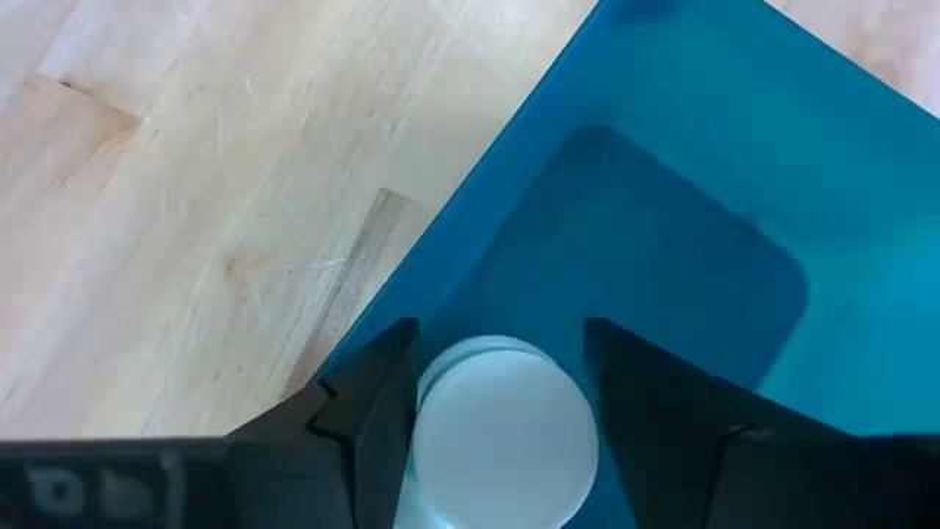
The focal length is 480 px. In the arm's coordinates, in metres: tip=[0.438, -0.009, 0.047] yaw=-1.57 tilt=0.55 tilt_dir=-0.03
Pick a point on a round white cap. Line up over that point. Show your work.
Round white cap: at (504, 445)
Where the gripper would land: (511, 344)
Error right in the image ~ -0.005 m
Error up in the image ~ -0.017 m
Image right, in the arm's axes = (cos(yaw), sin(yaw)) = (cos(-1.57), sin(-1.57)) = (0.001, -1.000)
Image up, in the arm's axes = (-sin(yaw), cos(yaw)) = (1.000, 0.001)
Move = error right * image right + error up * image up = -0.005 * (0.001, -1.000) + (-0.017) * (1.000, 0.001) = (-0.017, 0.005) m
Target = tip + move = (0.438, -0.009) + (-0.017, 0.005) = (0.421, -0.004) m
Length of the move = sqrt((-0.017)**2 + 0.005**2) = 0.018 m
Lined up before moving (within 0.02 m)? 0.018 < 0.02, so yes
